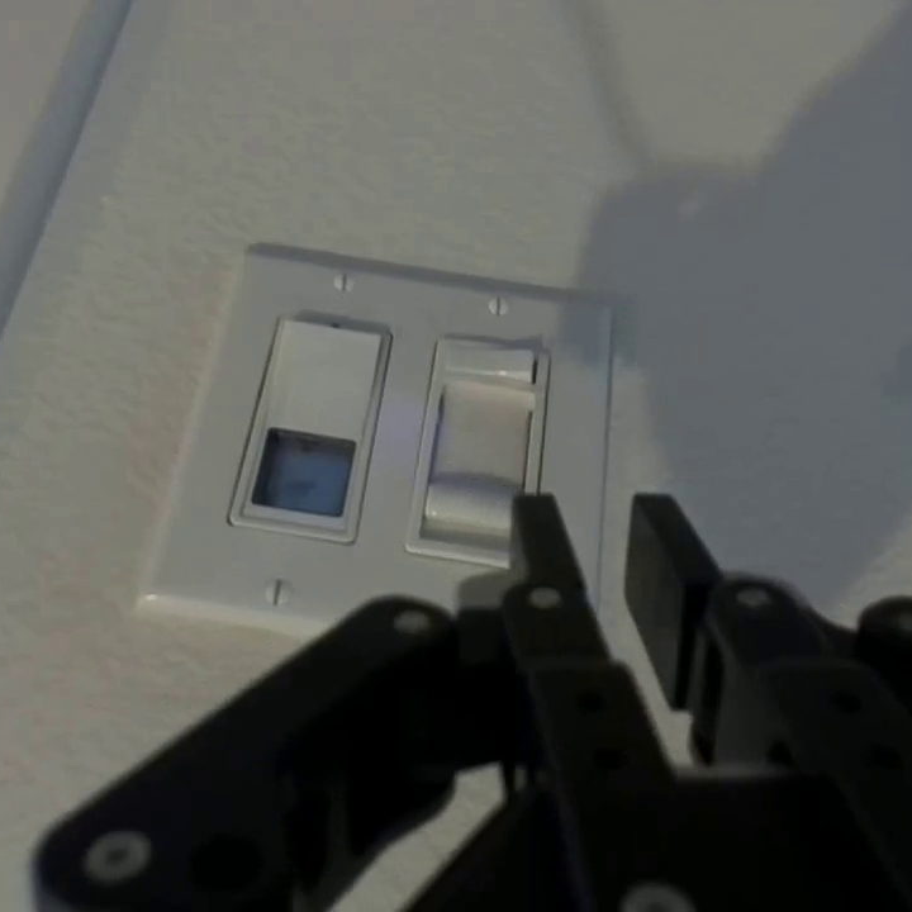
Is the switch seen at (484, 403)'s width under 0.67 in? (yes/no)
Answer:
no
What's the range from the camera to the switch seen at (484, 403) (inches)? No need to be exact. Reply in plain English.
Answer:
Judging by eye, the switch seen at (484, 403) is 10 in from the camera.
